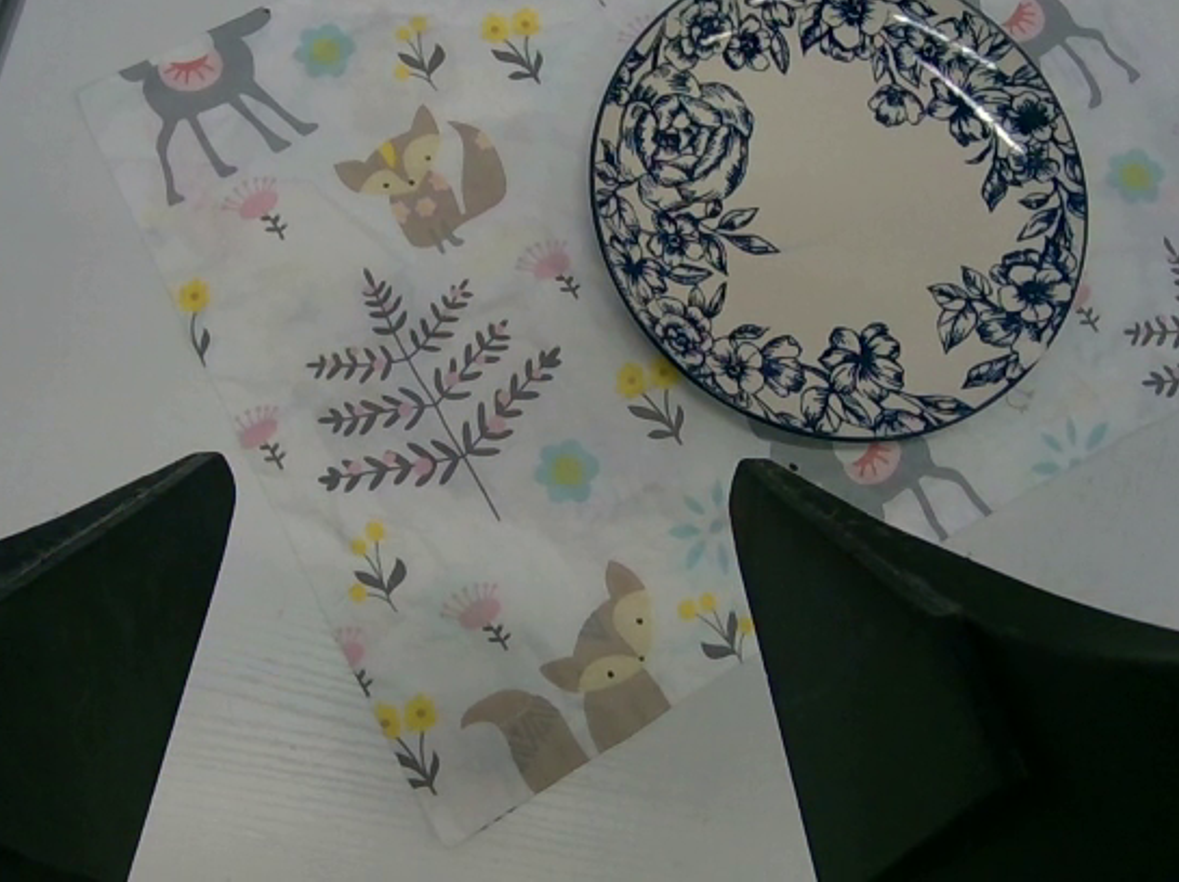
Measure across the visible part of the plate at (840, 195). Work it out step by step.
Physical size ~ 21.6 cm
Edges: (591, 198), (1087, 198)
Apparent size = 1087 - 591 = 496 px
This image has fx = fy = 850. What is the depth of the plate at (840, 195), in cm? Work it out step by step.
Depth = focal length * physical size / apparent size = 850 * 21.6 / 496 = 37.0 cm
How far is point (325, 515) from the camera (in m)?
0.342
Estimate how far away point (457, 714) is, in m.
0.332
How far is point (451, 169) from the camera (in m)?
0.368
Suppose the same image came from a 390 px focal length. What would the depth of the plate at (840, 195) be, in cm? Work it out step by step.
Depth = focal length * physical size / apparent size = 390 * 21.6 / 496 = 17.0 cm
